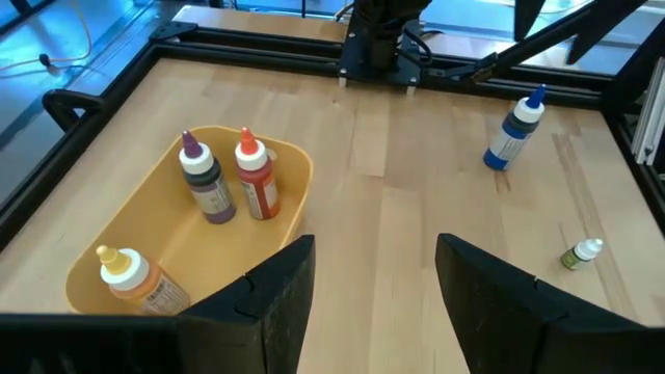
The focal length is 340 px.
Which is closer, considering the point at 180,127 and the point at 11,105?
the point at 180,127

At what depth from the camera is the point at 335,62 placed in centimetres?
53.8

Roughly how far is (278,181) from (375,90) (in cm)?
24.3

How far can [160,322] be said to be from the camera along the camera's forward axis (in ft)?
0.115

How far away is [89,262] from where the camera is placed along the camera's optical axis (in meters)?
0.264

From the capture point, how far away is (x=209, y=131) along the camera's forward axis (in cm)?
34.7

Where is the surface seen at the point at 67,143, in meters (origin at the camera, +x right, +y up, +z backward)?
(-0.331, 0.057, -0.410)

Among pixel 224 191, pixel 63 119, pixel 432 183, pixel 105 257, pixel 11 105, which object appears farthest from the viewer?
pixel 11 105

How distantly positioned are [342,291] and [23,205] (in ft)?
1.158

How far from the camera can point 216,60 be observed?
0.552 meters

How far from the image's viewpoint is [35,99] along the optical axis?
1.795 meters

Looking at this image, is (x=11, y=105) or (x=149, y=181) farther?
(x=11, y=105)

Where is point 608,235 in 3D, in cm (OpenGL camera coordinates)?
(31.5, -5.2, -38.5)

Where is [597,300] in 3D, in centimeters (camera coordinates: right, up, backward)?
(26.6, -11.2, -33.7)

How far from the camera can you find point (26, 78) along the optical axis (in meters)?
1.894

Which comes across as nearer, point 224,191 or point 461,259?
point 461,259

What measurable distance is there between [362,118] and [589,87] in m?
0.379

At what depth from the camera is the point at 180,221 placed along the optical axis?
0.359m

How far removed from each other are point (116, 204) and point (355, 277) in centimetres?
28.3

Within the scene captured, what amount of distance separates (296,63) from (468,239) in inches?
14.57

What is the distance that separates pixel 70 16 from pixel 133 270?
117.24 inches

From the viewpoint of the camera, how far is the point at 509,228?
15.15 inches

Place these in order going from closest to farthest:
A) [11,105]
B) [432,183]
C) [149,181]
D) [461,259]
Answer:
[461,259], [149,181], [432,183], [11,105]
